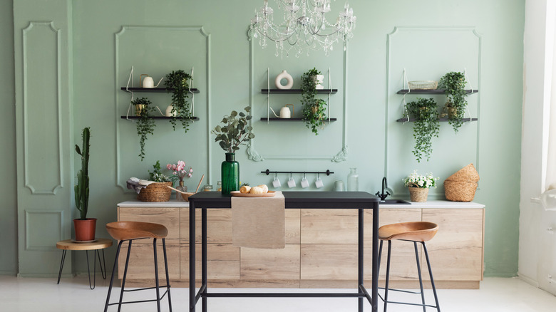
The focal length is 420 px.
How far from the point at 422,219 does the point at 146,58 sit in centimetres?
329

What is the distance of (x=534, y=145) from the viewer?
4.23m

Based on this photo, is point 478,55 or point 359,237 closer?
point 359,237

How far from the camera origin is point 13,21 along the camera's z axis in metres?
4.46

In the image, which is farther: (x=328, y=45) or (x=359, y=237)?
(x=328, y=45)

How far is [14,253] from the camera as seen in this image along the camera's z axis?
4520mm

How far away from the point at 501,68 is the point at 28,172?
5.14m

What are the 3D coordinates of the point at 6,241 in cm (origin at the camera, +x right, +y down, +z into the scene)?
(-295, 92, 452)

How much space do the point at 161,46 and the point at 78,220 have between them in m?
1.98

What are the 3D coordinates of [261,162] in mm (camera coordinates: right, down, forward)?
(-181, 73, 4504)

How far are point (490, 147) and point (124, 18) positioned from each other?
164 inches

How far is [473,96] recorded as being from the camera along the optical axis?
447 cm

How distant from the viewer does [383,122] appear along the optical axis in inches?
177

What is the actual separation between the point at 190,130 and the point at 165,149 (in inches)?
13.4

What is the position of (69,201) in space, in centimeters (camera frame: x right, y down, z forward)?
(-219, 48, 438)

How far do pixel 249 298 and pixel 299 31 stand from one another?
270 centimetres

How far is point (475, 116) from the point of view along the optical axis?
448cm

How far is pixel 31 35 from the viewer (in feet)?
14.3

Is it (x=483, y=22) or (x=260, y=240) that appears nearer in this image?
(x=260, y=240)

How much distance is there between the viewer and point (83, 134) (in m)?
4.12

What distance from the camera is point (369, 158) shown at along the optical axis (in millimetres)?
4500
